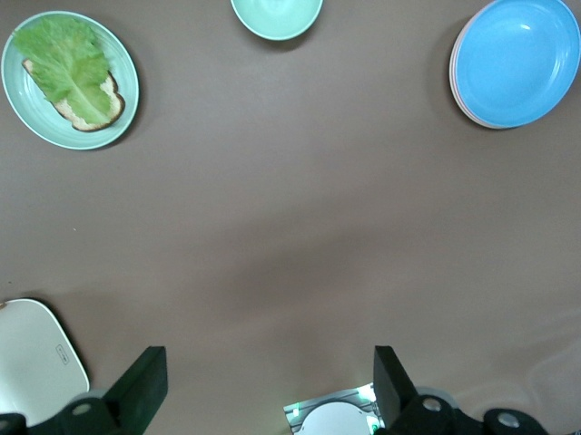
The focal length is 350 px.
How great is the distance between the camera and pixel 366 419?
71.4cm

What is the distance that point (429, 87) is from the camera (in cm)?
58.7

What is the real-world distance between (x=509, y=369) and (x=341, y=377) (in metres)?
0.357

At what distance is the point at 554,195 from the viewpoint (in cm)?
64.4

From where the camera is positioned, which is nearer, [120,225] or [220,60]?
[220,60]

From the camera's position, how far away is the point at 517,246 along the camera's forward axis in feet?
2.184

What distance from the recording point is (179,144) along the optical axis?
0.587 meters

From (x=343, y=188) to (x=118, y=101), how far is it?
0.393 m

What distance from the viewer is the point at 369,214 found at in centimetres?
63.4

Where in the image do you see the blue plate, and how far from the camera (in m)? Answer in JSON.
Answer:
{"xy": [517, 59], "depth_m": 0.573}

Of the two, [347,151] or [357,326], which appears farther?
[357,326]

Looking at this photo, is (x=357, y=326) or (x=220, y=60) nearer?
(x=220, y=60)

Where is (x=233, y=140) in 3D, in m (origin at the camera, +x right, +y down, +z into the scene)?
(-0.100, -0.137, 0.590)

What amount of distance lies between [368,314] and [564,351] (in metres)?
0.433

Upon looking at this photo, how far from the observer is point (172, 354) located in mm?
681

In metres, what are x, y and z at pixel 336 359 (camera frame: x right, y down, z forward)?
(0.086, 0.277, 0.703)

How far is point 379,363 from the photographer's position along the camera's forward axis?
139mm

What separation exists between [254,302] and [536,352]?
0.595 metres
